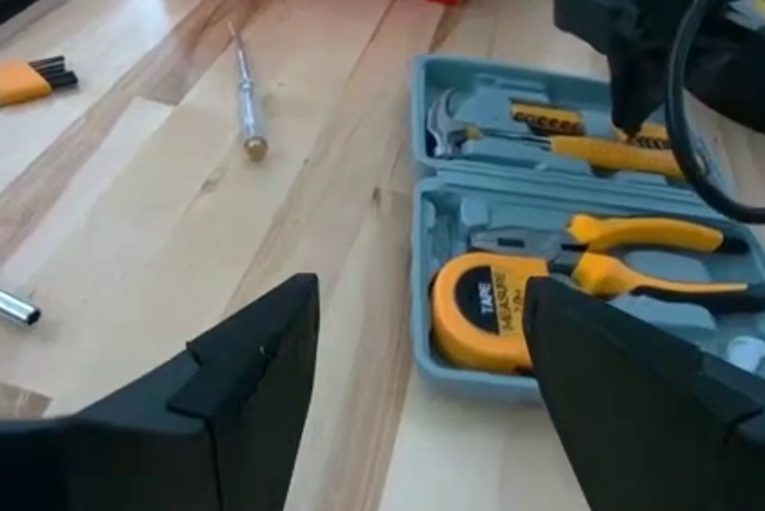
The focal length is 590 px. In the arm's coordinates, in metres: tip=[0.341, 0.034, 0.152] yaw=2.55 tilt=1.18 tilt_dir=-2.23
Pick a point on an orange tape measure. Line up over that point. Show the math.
Orange tape measure: at (489, 302)
Where the gripper would land: below the picture
Gap right in the picture ≈ 0.062 m
Gap up in the picture ≈ 0.102 m
Picture right, in the arm's axes = (cos(yaw), sin(yaw)) = (cos(2.55), sin(2.55)) = (-0.830, 0.558)
Picture up, in the arm's axes = (-sin(yaw), cos(yaw)) = (-0.558, -0.830)
Move = gap right × picture right + gap up × picture up = 0.062 × (-0.830, 0.558) + 0.102 × (-0.558, -0.830) = (-0.108, -0.050) m
Target = tip + move = (0.341, 0.034) + (-0.108, -0.050) = (0.233, -0.016) m
Length of the move = √((-0.108)² + (-0.050)²) = 0.119 m
Lined up before the move (within 0.02 m)? 0.119 ≥ 0.02, so no
